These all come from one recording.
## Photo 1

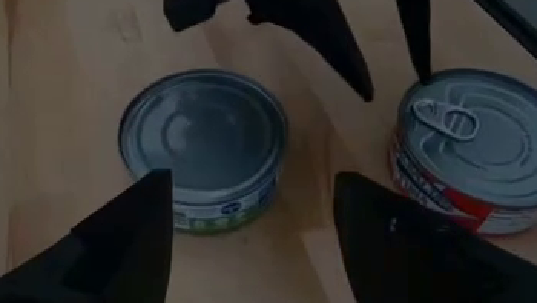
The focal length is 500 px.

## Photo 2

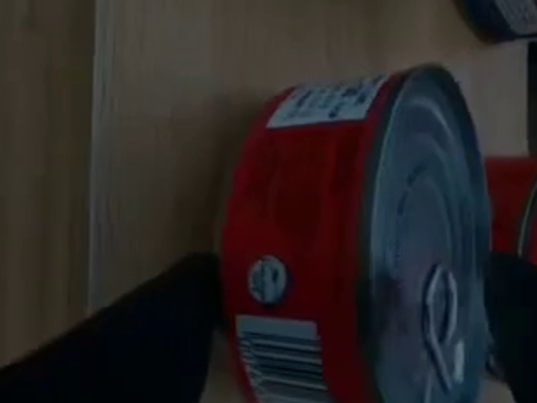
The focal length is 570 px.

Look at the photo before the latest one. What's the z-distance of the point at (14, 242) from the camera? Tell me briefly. Estimated at 24.5 cm.
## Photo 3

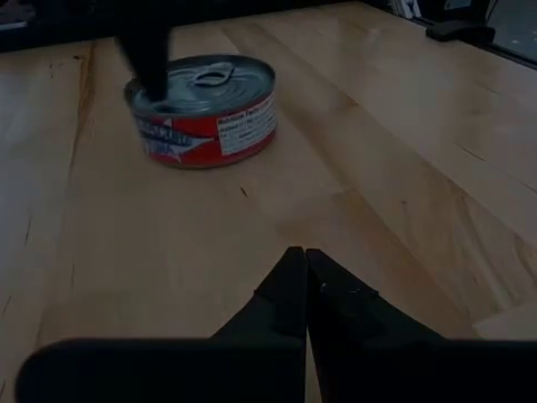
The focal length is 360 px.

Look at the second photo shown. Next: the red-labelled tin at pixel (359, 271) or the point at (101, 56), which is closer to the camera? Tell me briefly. The red-labelled tin at pixel (359, 271), I think.
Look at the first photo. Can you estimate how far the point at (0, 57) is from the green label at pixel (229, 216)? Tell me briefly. About 20.8 cm, straight-line.
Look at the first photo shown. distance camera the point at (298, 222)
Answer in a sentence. That's 26.2 cm.
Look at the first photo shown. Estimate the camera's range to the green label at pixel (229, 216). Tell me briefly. Somewhere near 23.9 cm.
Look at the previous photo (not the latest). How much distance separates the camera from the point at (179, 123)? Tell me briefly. Depth: 13.1 cm.
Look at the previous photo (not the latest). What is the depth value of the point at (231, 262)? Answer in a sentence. The point at (231, 262) sits about 11.0 cm away.
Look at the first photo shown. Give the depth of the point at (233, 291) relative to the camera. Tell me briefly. 23.8 cm.
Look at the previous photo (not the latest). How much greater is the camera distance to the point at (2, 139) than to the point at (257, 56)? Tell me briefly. Looks like 9.8 cm.
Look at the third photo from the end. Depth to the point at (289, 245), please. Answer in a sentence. That's 25.4 cm.
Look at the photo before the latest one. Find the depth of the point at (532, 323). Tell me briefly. Around 8.5 cm.
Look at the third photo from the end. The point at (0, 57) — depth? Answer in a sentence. It's roughly 32.2 cm from the lens.
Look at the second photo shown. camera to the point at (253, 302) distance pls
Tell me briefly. Somewhere near 10.7 cm.
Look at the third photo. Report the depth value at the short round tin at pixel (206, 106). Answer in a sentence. It's 18.3 cm away.
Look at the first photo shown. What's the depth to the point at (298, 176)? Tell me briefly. 27.9 cm from the camera.
